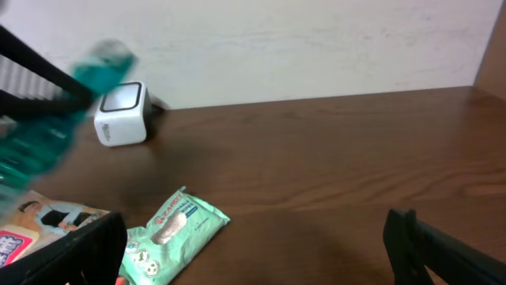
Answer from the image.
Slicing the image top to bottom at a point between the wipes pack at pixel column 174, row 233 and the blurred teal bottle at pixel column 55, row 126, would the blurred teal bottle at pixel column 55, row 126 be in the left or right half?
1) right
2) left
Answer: 2
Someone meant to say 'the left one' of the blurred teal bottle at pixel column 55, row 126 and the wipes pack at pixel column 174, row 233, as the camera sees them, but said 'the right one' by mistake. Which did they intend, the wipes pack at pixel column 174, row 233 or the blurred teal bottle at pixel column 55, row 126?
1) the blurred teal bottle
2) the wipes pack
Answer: 1
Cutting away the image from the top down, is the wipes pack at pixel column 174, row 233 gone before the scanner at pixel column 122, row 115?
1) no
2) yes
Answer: 1
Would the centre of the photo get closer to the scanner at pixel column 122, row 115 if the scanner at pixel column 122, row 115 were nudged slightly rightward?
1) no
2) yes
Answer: 2
